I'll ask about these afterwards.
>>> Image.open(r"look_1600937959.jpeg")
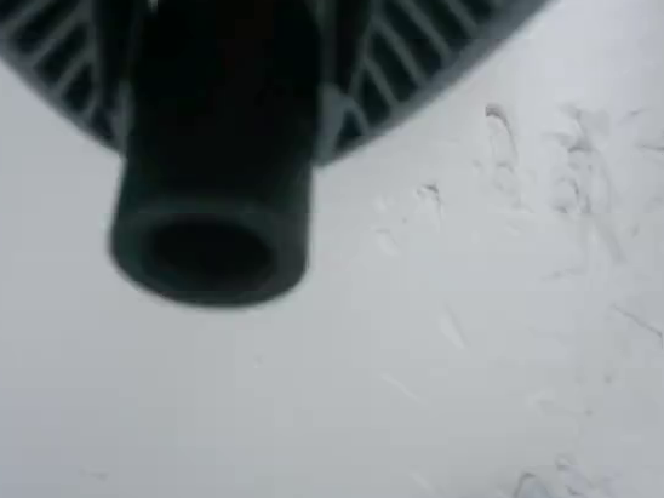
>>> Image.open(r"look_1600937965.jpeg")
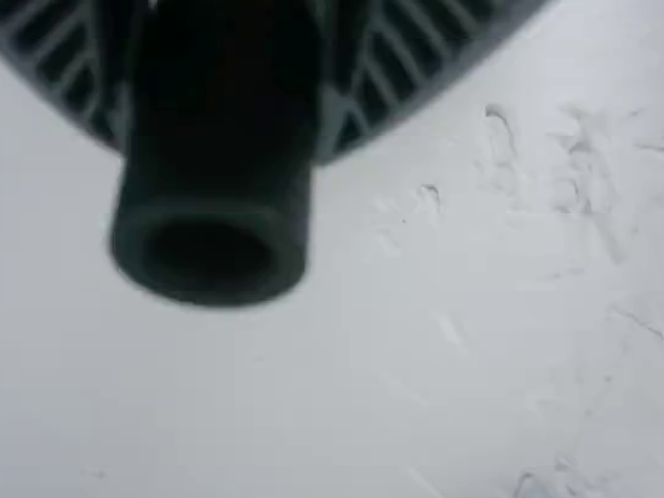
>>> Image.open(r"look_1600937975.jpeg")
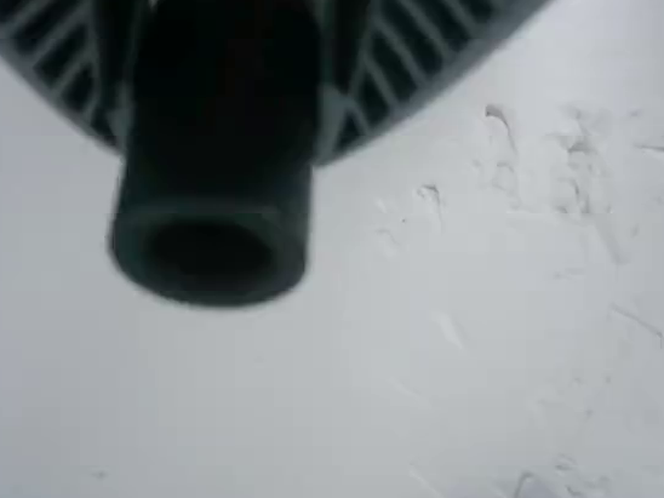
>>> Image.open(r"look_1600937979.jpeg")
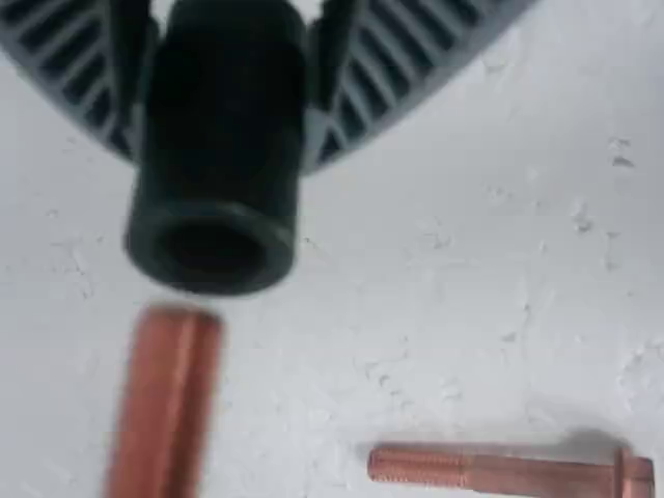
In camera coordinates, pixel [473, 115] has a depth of 28 centimeters.
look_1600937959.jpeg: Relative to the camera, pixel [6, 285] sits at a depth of 25 centimeters.
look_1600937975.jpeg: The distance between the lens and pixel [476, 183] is 24 centimeters.
